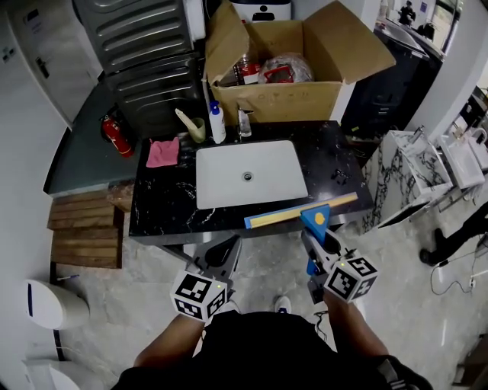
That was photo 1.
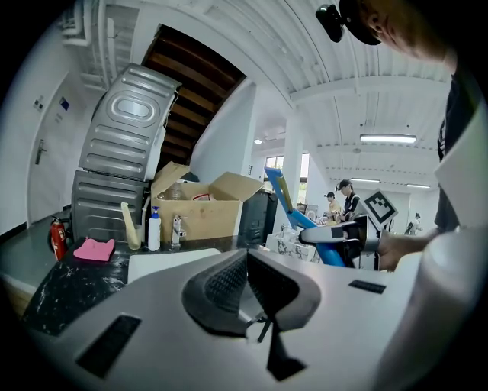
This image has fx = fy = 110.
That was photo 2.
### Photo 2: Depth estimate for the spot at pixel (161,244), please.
Looks like 0.485 metres.

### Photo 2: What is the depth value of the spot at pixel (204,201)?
Its depth is about 0.641 metres.

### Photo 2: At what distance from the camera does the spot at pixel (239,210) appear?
Maybe 1.126 metres.

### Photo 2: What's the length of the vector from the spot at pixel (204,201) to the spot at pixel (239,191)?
About 0.351 metres apart.

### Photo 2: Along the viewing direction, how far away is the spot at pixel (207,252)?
Close to 0.552 metres.

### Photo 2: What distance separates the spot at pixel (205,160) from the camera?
The depth is 1.815 metres.

